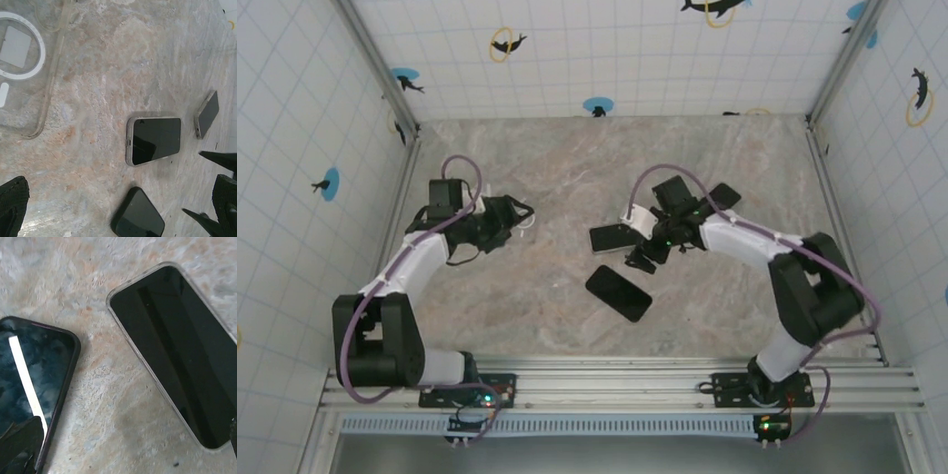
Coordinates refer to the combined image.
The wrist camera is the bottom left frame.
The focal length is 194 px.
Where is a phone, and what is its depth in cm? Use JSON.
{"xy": [190, 355], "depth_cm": 15.4}
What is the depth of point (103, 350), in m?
0.17
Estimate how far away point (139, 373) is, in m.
0.16
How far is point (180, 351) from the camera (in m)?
0.15
